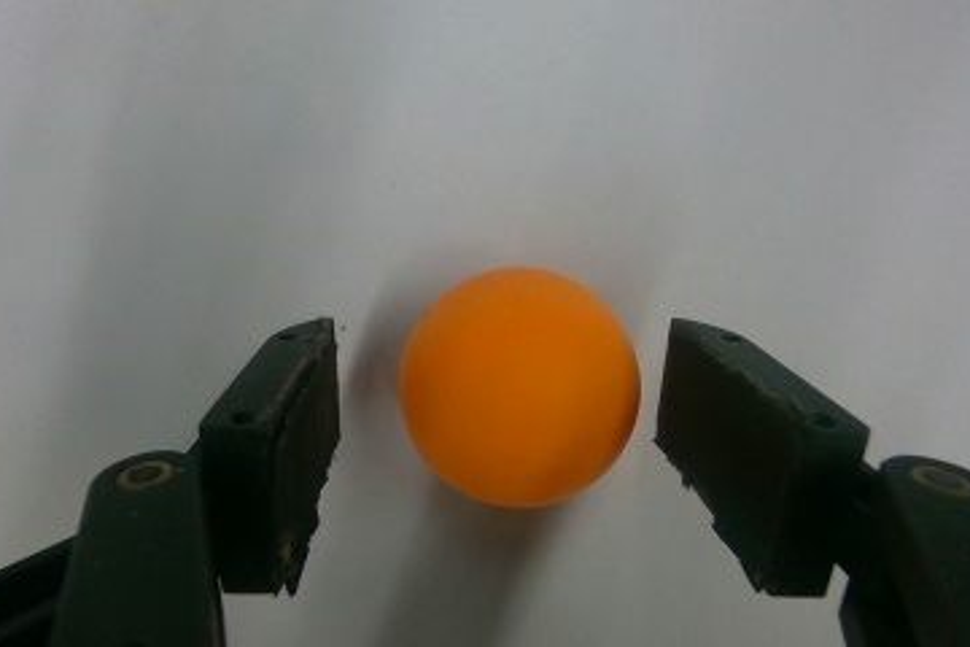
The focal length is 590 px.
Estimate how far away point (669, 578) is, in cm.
12.8
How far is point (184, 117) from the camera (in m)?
0.125
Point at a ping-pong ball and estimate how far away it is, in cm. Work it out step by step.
Position in the image: (521, 389)
Endpoints: (520, 268), (520, 508)
Size in the image = 508 − 268 = 240 px
Actual size ≈ 3.9 cm
Depth = focal length × actual size / size in the image = 590 × 3.9 / 240 = 9.6 cm
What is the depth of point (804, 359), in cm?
12.6
